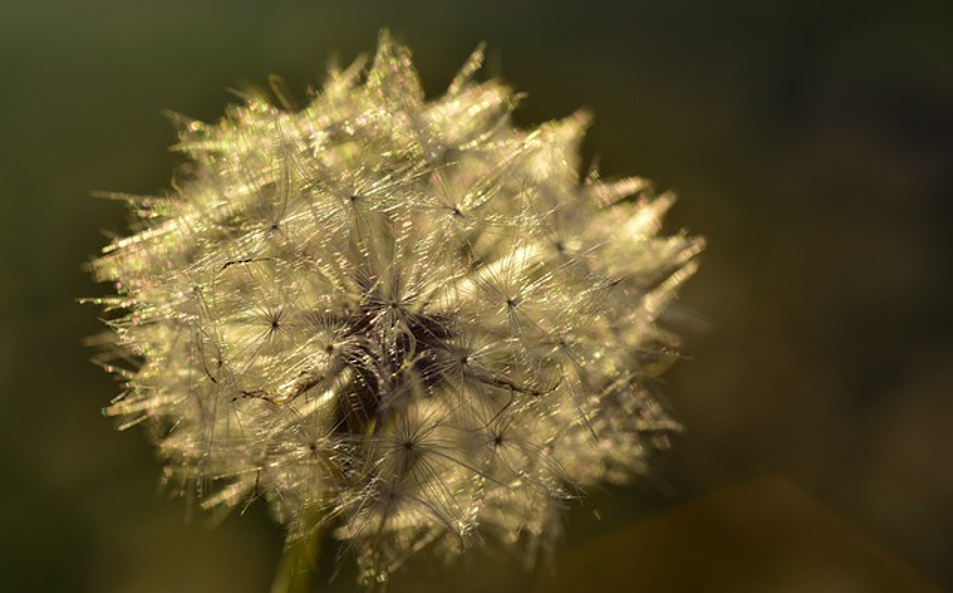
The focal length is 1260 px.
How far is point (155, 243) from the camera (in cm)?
9.4
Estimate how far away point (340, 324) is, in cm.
8.8
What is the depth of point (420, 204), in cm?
9.0
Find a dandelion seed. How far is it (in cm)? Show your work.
Pixel: (396, 316)
Edges: (97, 276), (673, 338)
Size in pixels = √((673 - 97)² + (338 - 276)²) = 579 px
True size ≈ 4.2 cm
Distance = focal length · true size / size in pixels = 1260 · 4.2 / 579 = 9.1 cm
